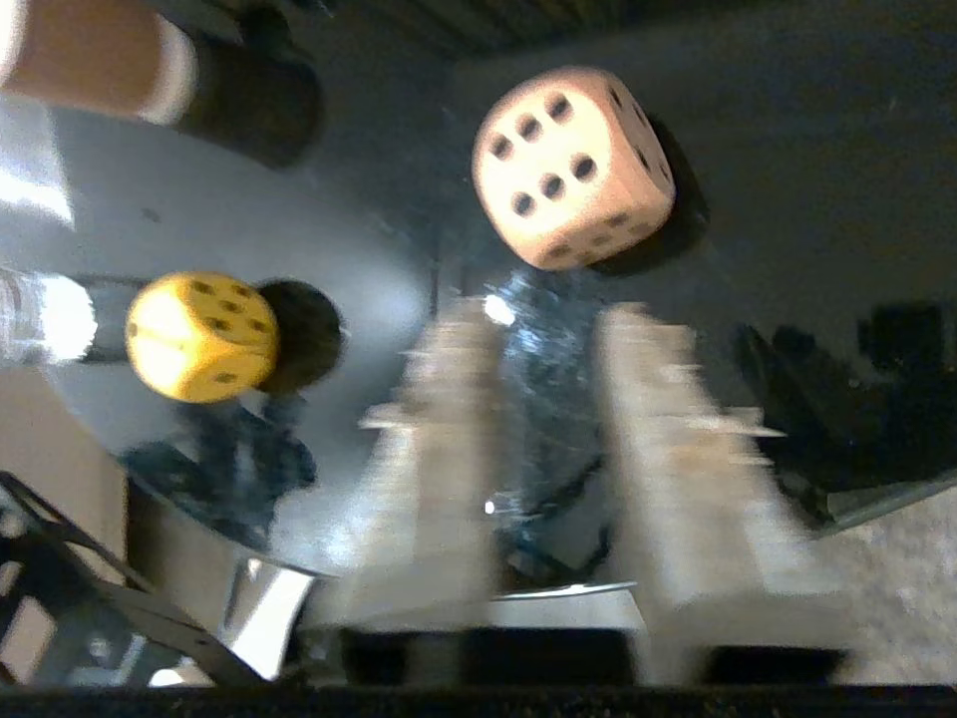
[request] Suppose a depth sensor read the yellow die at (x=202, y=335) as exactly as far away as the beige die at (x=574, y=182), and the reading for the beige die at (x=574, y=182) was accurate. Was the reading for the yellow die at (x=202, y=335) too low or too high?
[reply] Too low.
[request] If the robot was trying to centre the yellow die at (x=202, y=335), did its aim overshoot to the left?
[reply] No.
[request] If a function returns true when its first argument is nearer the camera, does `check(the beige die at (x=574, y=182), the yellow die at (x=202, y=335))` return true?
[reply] Yes.
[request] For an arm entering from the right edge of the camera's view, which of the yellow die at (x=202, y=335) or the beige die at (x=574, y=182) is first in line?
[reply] The beige die.
